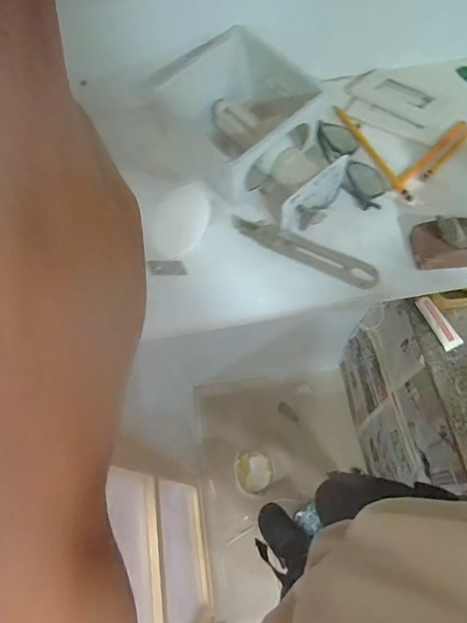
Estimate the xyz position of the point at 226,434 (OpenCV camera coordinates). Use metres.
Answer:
(-0.031, 0.587, 2.001)

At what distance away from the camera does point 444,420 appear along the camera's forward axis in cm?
102.0

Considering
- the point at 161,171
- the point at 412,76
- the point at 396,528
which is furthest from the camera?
the point at 412,76

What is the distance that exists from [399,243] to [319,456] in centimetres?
170.9

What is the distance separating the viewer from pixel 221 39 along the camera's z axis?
0.49 metres

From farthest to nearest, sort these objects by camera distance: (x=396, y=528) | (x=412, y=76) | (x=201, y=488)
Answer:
(x=201, y=488), (x=412, y=76), (x=396, y=528)

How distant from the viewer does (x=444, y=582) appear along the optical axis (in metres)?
0.34

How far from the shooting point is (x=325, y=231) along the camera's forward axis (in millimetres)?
481

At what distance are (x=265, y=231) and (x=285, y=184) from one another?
5.8 centimetres

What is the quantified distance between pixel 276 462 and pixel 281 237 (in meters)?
1.67

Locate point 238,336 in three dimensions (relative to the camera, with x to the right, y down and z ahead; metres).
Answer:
(0.024, 0.120, 2.016)

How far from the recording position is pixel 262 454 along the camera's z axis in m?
1.72

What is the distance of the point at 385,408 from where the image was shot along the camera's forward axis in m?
1.48

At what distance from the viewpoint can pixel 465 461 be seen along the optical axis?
96.0 cm

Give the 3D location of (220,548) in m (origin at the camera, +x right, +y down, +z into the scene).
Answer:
(-0.057, 1.012, 1.792)

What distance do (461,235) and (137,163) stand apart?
0.39 metres

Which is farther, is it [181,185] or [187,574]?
[187,574]

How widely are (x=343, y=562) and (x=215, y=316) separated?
27.9 cm

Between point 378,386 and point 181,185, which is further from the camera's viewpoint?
point 378,386

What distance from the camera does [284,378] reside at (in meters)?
2.04

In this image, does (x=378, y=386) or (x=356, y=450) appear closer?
(x=378, y=386)

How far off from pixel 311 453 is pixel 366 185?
172.2 cm

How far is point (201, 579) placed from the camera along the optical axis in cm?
163.1
